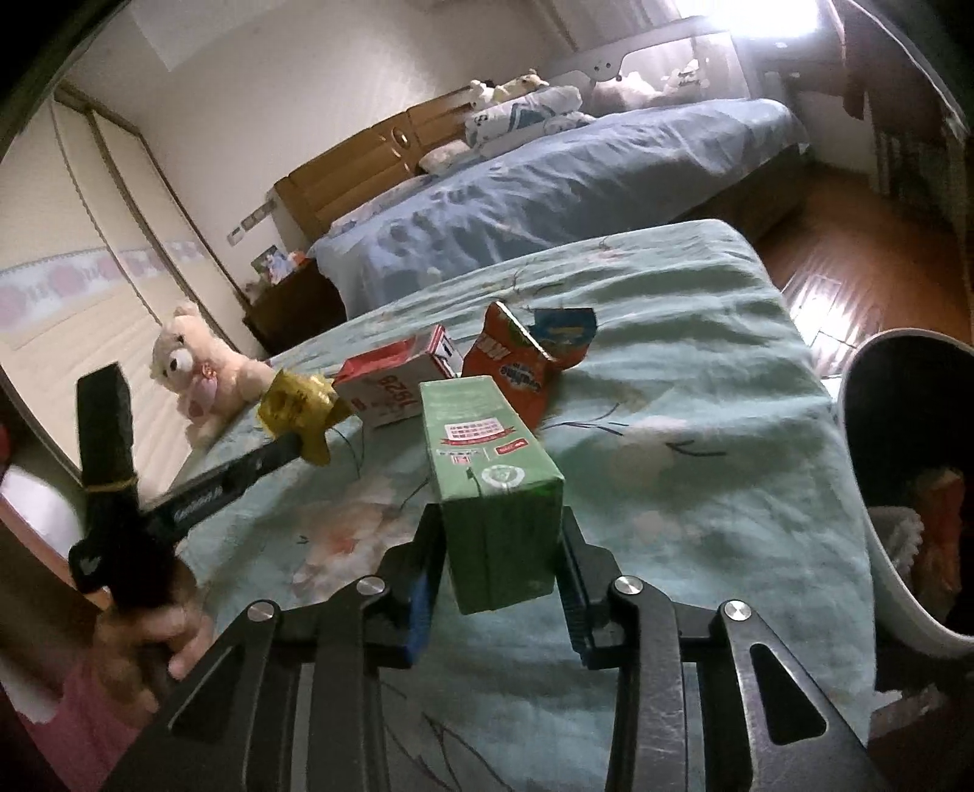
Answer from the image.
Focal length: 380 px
In the camera view, which way is the cream teddy bear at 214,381 from the green carton at 498,485: left or right? left
Relative to where the cream teddy bear is, is the green carton at 498,485 farther from the lens or closer to it? closer
Is the width of the green carton at 498,485 over 2 in? Answer yes or no. no
